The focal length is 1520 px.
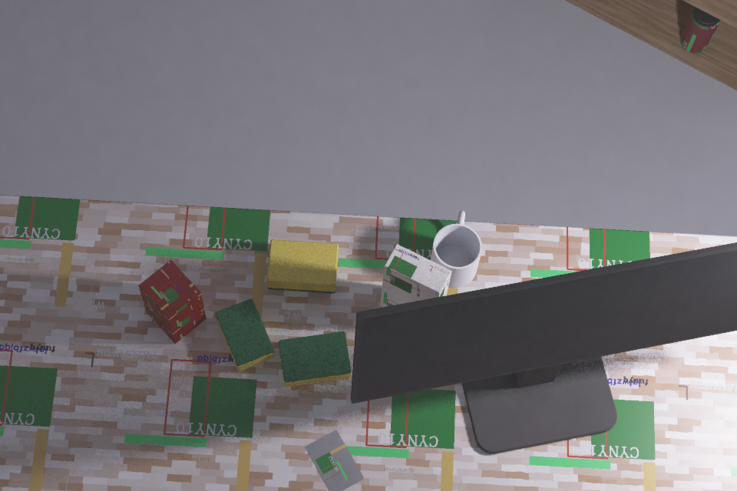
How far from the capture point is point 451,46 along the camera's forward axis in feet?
11.382

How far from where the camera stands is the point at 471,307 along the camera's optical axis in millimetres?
1885

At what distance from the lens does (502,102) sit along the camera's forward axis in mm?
3417

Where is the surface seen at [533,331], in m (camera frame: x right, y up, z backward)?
(0.220, -0.114, -2.026)

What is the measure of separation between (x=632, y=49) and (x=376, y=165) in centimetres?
66.1

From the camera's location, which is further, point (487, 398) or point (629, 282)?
point (487, 398)

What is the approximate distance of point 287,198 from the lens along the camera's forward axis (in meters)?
3.310

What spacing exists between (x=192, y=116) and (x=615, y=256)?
50.59 inches

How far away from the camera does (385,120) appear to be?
3391 mm

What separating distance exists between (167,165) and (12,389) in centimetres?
111.4

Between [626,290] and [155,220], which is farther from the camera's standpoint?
[155,220]

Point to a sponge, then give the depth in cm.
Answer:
(302, 266), 234.2 cm

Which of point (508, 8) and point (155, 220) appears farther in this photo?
point (508, 8)

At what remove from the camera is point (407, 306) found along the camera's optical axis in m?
1.844

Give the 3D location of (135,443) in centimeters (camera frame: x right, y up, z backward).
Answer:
(-34.8, -29.5, -226.8)

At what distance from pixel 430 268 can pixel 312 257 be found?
230mm

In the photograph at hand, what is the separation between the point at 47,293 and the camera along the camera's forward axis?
92.71 inches

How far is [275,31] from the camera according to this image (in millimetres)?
3470

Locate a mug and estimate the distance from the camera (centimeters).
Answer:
(457,252), 239.9 centimeters
